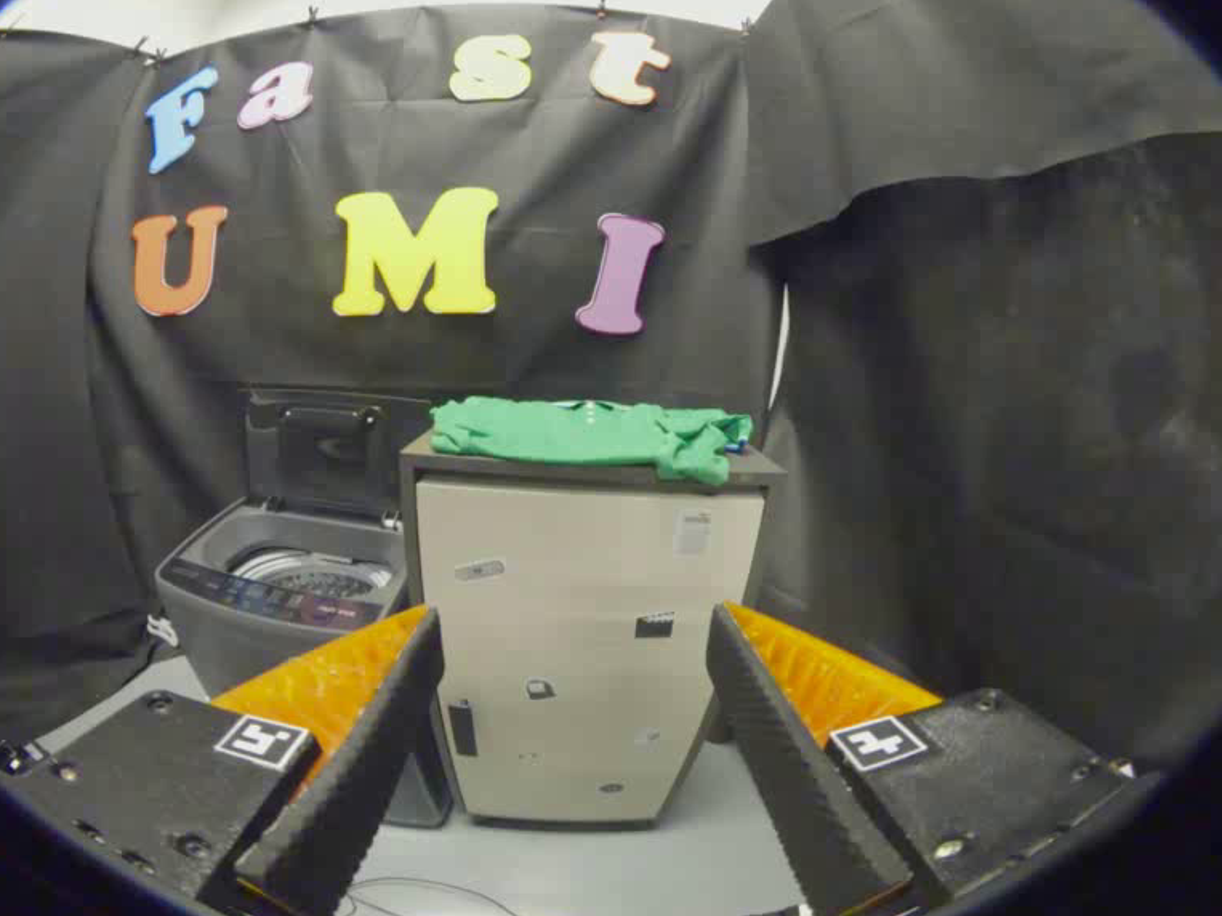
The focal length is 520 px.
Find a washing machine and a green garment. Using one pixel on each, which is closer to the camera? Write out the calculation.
Washing machine: pixel (260, 569), depth ~ 68.0 cm
Green garment: pixel (538, 433), depth ~ 55.6 cm
Compare the depths: 55.6 < 68.0
Closer: green garment
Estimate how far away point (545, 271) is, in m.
1.069
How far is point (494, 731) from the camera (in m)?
0.563
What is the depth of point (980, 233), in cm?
49.2
